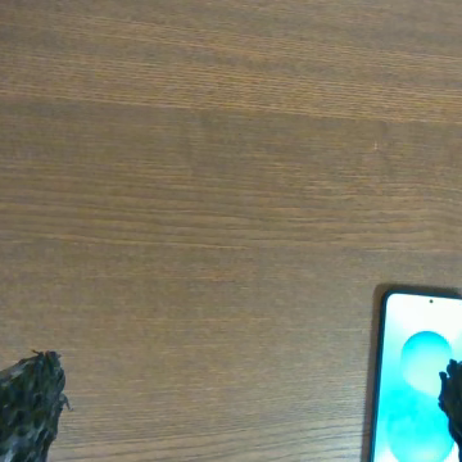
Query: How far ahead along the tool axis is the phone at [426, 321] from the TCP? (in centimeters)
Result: 18.9 cm
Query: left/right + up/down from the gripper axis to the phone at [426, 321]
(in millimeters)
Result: right by 130 mm, then down by 132 mm
